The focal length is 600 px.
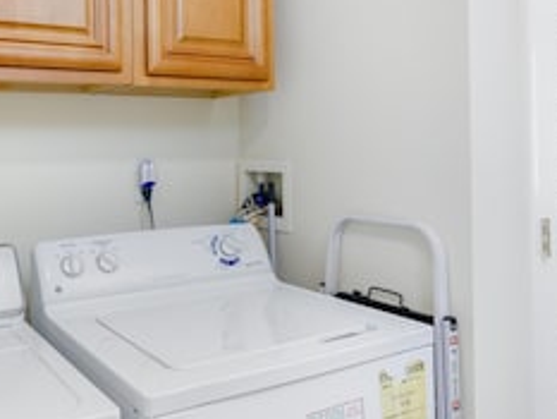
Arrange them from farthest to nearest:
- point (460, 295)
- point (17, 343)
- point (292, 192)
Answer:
point (292, 192) > point (460, 295) > point (17, 343)

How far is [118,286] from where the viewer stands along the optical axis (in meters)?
1.57

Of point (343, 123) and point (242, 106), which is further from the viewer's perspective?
point (242, 106)

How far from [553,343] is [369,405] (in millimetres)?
631

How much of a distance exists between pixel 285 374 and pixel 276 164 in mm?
937

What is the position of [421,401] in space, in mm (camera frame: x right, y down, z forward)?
(295, 418, 1485)

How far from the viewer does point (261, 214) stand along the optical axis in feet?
6.84

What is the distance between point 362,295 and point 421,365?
0.32 meters

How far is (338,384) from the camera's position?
1.31m

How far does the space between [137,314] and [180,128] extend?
0.78 m

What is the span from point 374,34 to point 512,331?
32.3 inches

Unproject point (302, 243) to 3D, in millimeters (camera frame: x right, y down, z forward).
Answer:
(53, 98, 1974)

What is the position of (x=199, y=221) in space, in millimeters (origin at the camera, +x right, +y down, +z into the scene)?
(-296, 38, 2127)

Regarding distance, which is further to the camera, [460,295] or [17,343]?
[460,295]

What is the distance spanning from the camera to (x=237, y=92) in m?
1.98

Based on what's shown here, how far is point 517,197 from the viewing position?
1623mm

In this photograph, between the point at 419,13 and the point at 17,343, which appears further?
the point at 419,13

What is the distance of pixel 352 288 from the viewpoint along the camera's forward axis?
1823mm

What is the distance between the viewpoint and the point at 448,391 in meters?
1.52

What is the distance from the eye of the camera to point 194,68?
168 cm

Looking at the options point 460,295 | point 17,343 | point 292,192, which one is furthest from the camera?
point 292,192

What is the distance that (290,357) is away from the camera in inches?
49.2

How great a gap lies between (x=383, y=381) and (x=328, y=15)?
103cm
